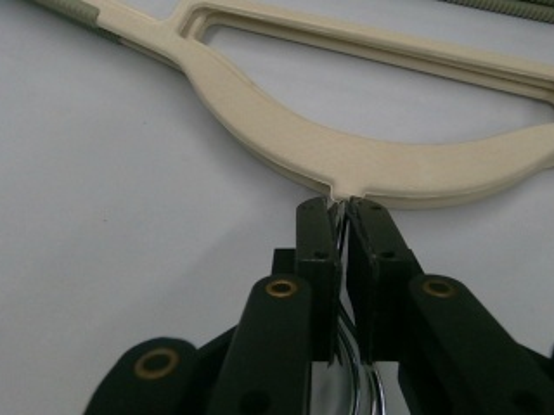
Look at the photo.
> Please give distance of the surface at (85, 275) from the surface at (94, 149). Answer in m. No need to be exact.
0.04 metres
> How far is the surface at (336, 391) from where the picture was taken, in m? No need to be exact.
0.09 metres
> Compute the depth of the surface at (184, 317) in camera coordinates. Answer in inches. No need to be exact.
4 inches
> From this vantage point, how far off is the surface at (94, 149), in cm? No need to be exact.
13 centimetres
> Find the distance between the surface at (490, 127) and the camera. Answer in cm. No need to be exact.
14 centimetres
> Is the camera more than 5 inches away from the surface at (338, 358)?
no
